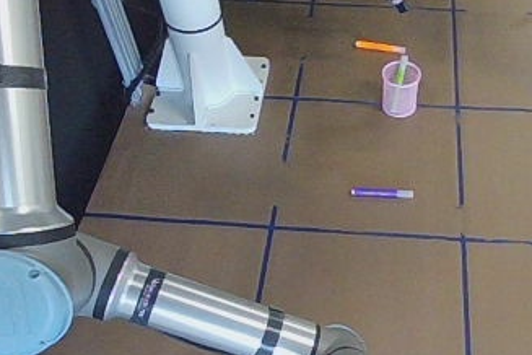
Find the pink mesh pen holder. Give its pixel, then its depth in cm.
(399, 87), 145.5 cm
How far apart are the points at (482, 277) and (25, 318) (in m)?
0.837
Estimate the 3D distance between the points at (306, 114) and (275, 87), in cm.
13.0
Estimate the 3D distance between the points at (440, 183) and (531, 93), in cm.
39.0
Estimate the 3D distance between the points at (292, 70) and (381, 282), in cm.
67.5
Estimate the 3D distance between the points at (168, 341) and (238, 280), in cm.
17.5
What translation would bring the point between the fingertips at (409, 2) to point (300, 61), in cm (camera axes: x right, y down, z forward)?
-26.3, 6.5, 21.3
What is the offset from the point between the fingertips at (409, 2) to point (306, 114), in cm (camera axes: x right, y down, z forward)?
-23.8, 23.1, 9.9
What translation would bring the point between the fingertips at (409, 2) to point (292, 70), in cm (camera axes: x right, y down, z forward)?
-28.3, 9.6, 19.5
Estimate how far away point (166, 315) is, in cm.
76.0
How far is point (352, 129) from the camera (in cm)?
142.7
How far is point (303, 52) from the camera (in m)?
1.589
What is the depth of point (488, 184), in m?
1.327
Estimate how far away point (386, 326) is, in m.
1.123
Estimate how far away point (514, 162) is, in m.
1.367
